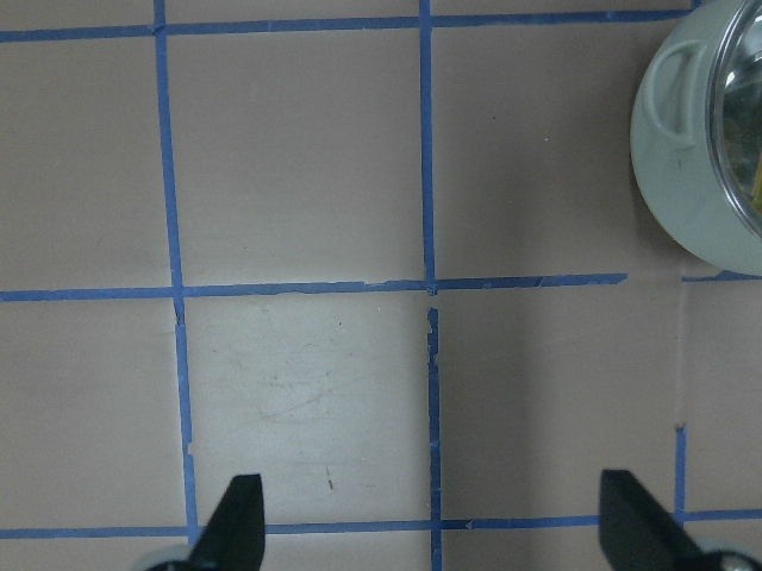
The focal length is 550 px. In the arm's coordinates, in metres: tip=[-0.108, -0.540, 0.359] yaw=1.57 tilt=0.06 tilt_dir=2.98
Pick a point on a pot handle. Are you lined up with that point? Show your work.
Pot handle: pixel (679, 130)
Going straight down, the gripper lands at: (397, 326)
Offset right in the picture: about 0.205 m
Offset up in the picture: about 0.153 m
Picture right, in the arm's axes = (cos(yaw), sin(yaw)) = (cos(1.57), sin(1.57)) = (0.001, 1.000)
Picture up, in the arm's axes = (-sin(yaw), cos(yaw)) = (-1.000, 0.001)
Move = offset right * picture right + offset up * picture up = 0.205 * (0.001, 1.000) + 0.153 * (-1.000, 0.001) = (-0.153, 0.205) m
Goal = tip + move = (-0.108, -0.540) + (-0.153, 0.205) = (-0.261, -0.335) m
Distance to move = sqrt((-0.153)^2 + 0.205^2) = 0.256 m
Lined up (within 0.02 m)? 0.256 >= 0.02, so no
